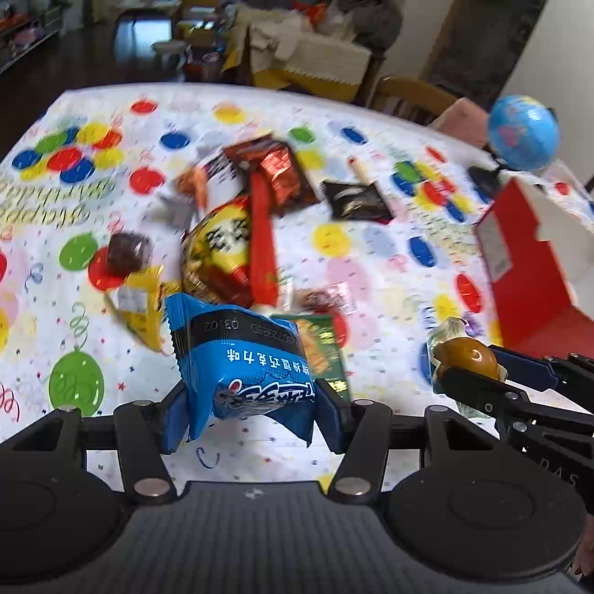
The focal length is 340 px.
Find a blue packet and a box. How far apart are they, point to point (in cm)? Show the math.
Blue packet: at (242, 363), depth ≈ 12.9 cm
Box: at (539, 281), depth ≈ 26.7 cm
Difference in the image plane ≈ 31.1 cm
Depth difference = 26.7 − 12.9 = 13.8 cm
Distance = √(difference in the image plane² + depth difference²) = √(31.1² + 13.8²) = 34.0 cm
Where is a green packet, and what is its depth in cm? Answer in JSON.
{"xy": [315, 328], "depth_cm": 26.5}
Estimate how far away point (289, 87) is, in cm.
178.1
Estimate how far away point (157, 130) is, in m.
0.39
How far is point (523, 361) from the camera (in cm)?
16.2
